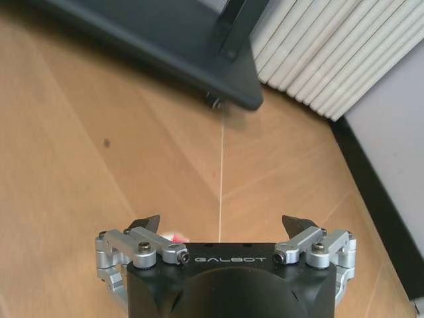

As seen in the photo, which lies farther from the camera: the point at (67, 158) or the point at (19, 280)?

Probably the point at (67, 158).

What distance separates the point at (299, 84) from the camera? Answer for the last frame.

It's roughly 30.6 inches from the lens.

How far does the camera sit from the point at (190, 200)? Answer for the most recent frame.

15.3 inches.

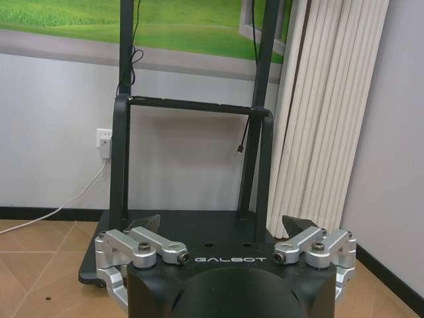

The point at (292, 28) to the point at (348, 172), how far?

Looks like 25.6 inches.

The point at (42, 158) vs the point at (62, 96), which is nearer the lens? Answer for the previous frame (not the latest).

The point at (42, 158) is in front.

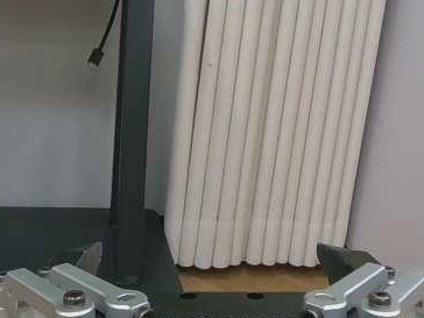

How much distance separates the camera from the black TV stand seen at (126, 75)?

26.4 inches from the camera.

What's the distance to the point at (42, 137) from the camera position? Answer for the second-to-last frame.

It's 41.6 inches away.

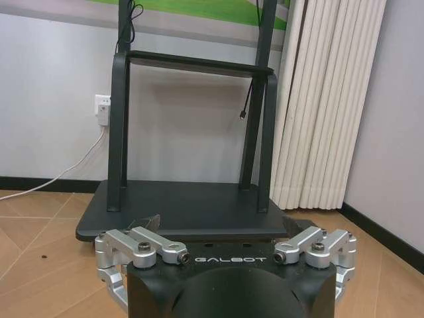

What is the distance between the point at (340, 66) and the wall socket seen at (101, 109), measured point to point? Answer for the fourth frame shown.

roughly 38.2 inches

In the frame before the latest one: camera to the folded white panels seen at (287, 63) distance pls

The camera is 33.1 inches from the folded white panels seen at (287, 63).

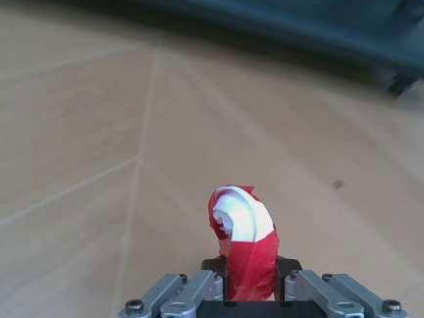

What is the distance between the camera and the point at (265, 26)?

That's 17.3 inches.

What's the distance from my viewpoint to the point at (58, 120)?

Depth: 14.0 inches.

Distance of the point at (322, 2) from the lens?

The point at (322, 2) sits about 19.6 inches away.

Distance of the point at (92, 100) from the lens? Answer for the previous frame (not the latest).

41.4 inches or so.

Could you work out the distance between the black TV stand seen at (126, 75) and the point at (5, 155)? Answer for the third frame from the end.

Somewhere around 16.2 inches.

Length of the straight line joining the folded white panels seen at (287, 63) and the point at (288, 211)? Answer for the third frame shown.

Close to 11.6 inches.

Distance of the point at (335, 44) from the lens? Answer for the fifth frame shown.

It's 18.1 inches away.

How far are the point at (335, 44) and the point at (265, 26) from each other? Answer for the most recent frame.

I'd say 3.6 inches.

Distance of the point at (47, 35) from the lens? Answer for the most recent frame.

It's about 16.9 inches away.

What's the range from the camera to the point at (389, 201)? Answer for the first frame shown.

It's about 24.3 inches away.

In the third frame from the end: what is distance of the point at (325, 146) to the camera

The depth is 35.5 inches.

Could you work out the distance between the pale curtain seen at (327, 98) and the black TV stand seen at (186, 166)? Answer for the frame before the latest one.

Looks like 26.1 inches.

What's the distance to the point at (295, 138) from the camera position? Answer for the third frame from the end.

About 34.9 inches.

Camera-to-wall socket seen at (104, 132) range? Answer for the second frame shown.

The camera is 42.5 inches from the wall socket seen at (104, 132).

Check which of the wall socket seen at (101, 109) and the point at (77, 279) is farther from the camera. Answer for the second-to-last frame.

The wall socket seen at (101, 109) is farther.

